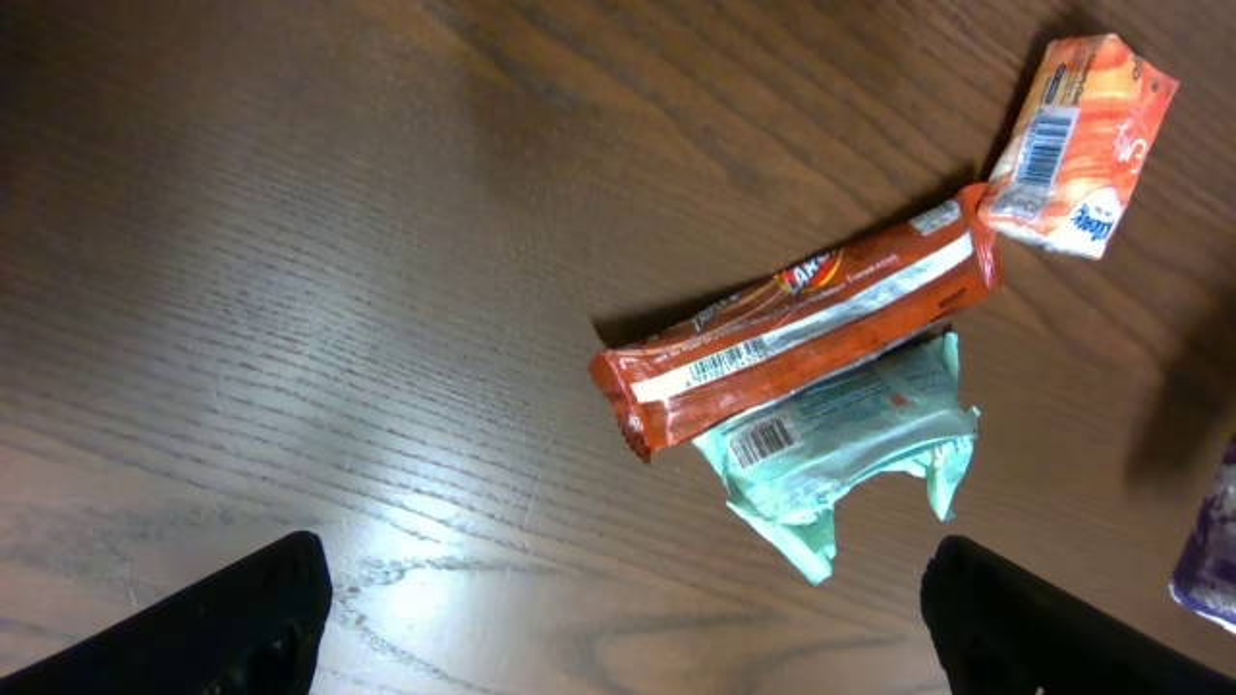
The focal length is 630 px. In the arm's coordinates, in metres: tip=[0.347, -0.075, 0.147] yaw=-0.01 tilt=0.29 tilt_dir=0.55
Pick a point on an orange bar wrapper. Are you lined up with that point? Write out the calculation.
Orange bar wrapper: pixel (1067, 172)
Spot straight below the gripper: (519, 318)
Gap right in the image ≈ 0.199 m
Gap up in the image ≈ 0.057 m
Image right, in the arm's axes = (cos(yaw), sin(yaw)) = (cos(-0.01), sin(-0.01)) = (1.000, -0.010)
Image up, in the arm's axes = (-sin(yaw), cos(yaw)) = (0.010, 1.000)
Move = gap right * image right + gap up * image up = 0.199 * (1.000, -0.010) + 0.057 * (0.010, 1.000) = (0.200, 0.055) m
Target = tip + move = (0.347, -0.075) + (0.200, 0.055) = (0.547, -0.020) m
Distance to move = sqrt(0.200^2 + 0.055^2) = 0.207 m
Lined up (within 0.02 m)? 0.207 >= 0.02, so no
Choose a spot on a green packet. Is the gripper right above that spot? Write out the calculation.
Green packet: pixel (877, 421)
Spot straight below the gripper: (519, 318)
Gap right in the image ≈ 0.132 m
Gap up in the image ≈ -0.038 m
Image right, in the arm's axes = (cos(yaw), sin(yaw)) = (cos(-0.01), sin(-0.01)) = (1.000, -0.010)
Image up, in the arm's axes = (-sin(yaw), cos(yaw)) = (0.010, 1.000)
Move = gap right * image right + gap up * image up = 0.132 * (1.000, -0.010) + (-0.038) * (0.010, 1.000) = (0.132, -0.039) m
Target = tip + move = (0.347, -0.075) + (0.132, -0.039) = (0.479, -0.114) m
Distance to move = sqrt(0.132^2 + (-0.039)^2) = 0.138 m
Lined up (within 0.02 m)? 0.138 >= 0.02, so no
